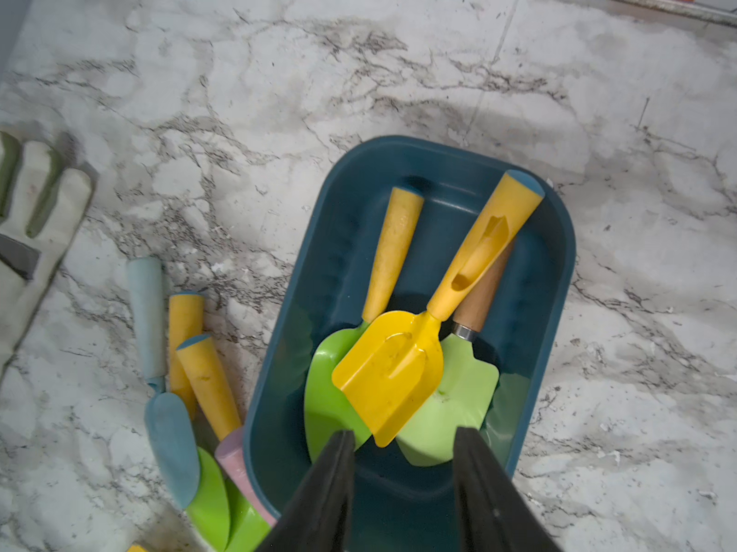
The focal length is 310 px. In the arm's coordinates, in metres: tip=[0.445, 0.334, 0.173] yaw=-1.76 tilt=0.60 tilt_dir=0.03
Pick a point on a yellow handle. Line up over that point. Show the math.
Yellow handle: pixel (518, 194)
Going straight down, the gripper lands at: (423, 376)
Gap right in the picture ≈ 0.058 m
Gap up in the picture ≈ 0.103 m
Picture right, in the arm's axes = (cos(yaw), sin(yaw)) = (cos(-1.76), sin(-1.76)) = (-0.188, -0.982)
Picture up, in the arm's axes = (-sin(yaw), cos(yaw)) = (0.982, -0.188)
Move = gap right · picture right + gap up · picture up = 0.058 · (-0.188, -0.982) + 0.103 · (0.982, -0.188) = (0.090, -0.076) m
Target = tip + move = (0.445, 0.334) + (0.090, -0.076) = (0.535, 0.258) m
Length of the move = √(0.090² + (-0.076)²) = 0.118 m
Lined up to begin with (within 0.02 m)? 0.118 ≥ 0.02, so no
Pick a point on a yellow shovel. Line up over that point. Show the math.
Yellow shovel: pixel (389, 372)
Going straight down, the gripper lands at: (423, 376)
Gap right in the picture ≈ -0.023 m
Gap up in the picture ≈ 0.002 m
Picture right, in the arm's axes = (cos(yaw), sin(yaw)) = (cos(-1.76), sin(-1.76)) = (-0.188, -0.982)
Picture up, in the arm's axes = (-sin(yaw), cos(yaw)) = (0.982, -0.188)
Move = gap right · picture right + gap up · picture up = -0.023 · (-0.188, -0.982) + 0.002 · (0.982, -0.188) = (0.006, 0.022) m
Target = tip + move = (0.445, 0.334) + (0.006, 0.022) = (0.451, 0.356) m
Length of the move = √(0.006² + 0.022²) = 0.023 m
Lined up to begin with (within 0.02 m)? 0.023 ≥ 0.02, so no
